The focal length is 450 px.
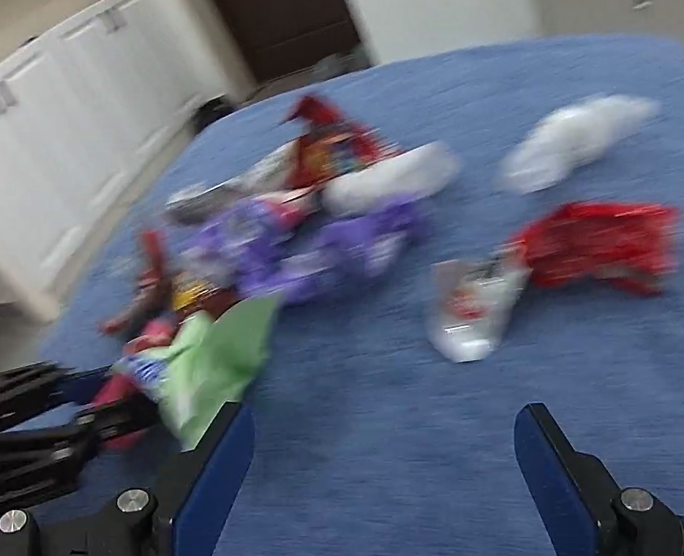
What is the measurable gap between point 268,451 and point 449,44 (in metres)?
1.562

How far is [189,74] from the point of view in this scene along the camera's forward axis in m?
2.219

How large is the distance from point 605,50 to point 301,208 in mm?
291

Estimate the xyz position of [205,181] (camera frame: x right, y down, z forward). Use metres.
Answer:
(-0.131, -0.091, 0.410)

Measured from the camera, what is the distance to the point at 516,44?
36.2 centimetres

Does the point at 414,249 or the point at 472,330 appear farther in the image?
the point at 414,249

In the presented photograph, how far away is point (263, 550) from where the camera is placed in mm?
143

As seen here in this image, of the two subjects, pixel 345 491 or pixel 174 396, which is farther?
pixel 174 396

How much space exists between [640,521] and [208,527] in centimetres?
8.2

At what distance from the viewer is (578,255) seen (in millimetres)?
153

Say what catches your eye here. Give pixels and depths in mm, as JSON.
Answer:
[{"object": "white plastic bag", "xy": [575, 136], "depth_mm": 197}, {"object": "red wrapper", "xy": [599, 245], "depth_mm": 148}]

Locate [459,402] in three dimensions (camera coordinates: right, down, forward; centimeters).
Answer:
(4.2, 4.5, 15.5)

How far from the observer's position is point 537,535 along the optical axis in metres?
0.111

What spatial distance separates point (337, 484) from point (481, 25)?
5.079 ft

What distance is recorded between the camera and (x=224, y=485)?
8.7cm

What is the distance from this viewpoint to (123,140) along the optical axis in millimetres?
1862

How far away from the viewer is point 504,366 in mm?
157

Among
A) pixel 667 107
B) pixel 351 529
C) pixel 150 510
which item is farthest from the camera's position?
pixel 667 107
